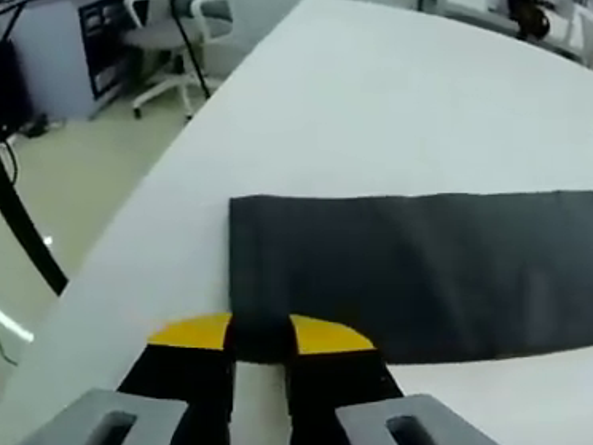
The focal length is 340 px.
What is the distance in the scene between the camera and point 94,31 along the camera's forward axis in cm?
132.0

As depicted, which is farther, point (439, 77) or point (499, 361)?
point (439, 77)

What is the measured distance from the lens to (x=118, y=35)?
1491mm

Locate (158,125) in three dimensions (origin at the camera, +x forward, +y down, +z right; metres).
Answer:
(1.643, -0.505, -0.734)

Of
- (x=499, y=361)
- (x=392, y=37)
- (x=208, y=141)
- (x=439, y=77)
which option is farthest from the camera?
(x=392, y=37)

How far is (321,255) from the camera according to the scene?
0.160 meters

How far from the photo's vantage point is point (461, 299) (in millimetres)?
146

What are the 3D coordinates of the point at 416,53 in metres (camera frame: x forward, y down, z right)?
(0.425, -0.236, 0.181)

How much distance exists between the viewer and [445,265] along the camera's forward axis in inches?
6.28

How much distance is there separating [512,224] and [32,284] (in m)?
1.318

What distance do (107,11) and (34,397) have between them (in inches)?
76.41

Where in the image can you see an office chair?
[187,10]

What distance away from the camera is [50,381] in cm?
10.0

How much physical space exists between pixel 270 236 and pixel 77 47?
1.771 metres

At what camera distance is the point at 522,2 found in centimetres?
144.5

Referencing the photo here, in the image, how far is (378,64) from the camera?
0.364m

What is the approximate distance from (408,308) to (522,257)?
8.4 cm

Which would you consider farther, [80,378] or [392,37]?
[392,37]

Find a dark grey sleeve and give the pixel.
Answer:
(450, 265)
